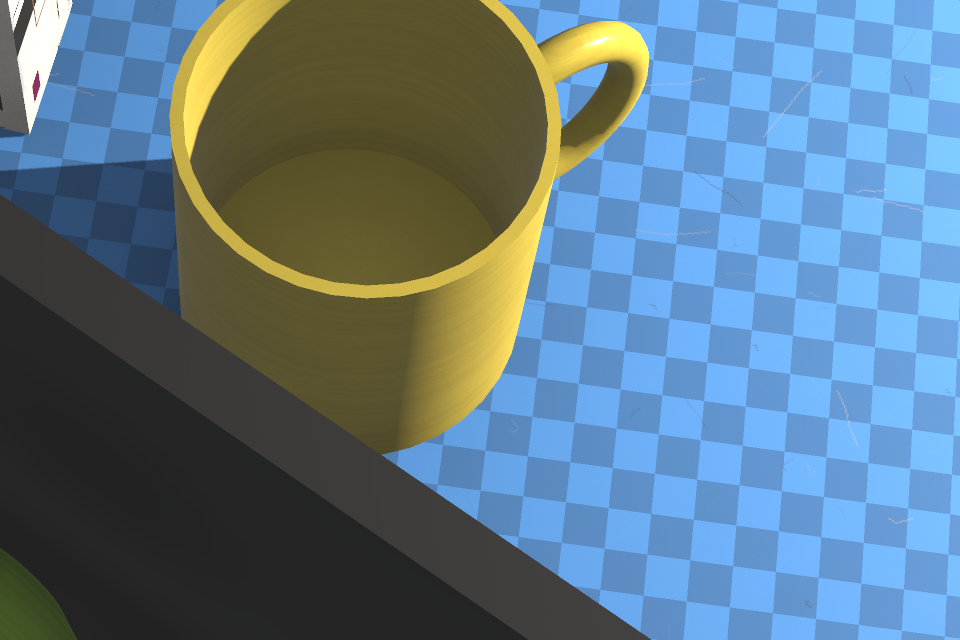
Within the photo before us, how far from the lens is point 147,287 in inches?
25.94

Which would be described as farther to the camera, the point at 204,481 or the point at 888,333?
the point at 888,333

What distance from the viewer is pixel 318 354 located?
58.9 cm

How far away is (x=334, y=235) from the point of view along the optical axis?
0.664 m

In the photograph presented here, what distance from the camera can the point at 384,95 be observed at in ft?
2.124

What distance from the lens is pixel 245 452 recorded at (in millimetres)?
467

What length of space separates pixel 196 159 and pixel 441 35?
0.064 m

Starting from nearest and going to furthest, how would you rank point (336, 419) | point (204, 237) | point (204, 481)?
point (204, 481) → point (204, 237) → point (336, 419)

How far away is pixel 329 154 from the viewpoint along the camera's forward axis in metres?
0.673

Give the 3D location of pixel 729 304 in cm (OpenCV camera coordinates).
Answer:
(6.4, -0.4, 67.0)

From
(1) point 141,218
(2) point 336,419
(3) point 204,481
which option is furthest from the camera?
(1) point 141,218

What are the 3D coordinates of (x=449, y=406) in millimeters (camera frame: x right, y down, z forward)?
(-7, 21, 635)

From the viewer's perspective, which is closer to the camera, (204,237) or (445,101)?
(204,237)

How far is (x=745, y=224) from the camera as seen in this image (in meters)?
0.680

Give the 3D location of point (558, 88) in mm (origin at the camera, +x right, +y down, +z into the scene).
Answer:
(21, -61, 691)

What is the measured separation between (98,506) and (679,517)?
6.17 inches

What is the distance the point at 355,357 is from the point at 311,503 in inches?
4.85

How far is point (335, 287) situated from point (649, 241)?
139 mm

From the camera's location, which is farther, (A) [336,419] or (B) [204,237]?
(A) [336,419]

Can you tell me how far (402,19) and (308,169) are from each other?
72mm

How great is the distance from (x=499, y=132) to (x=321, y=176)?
0.206 feet

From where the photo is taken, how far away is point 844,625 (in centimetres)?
63.8

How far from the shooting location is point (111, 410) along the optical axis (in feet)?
1.630
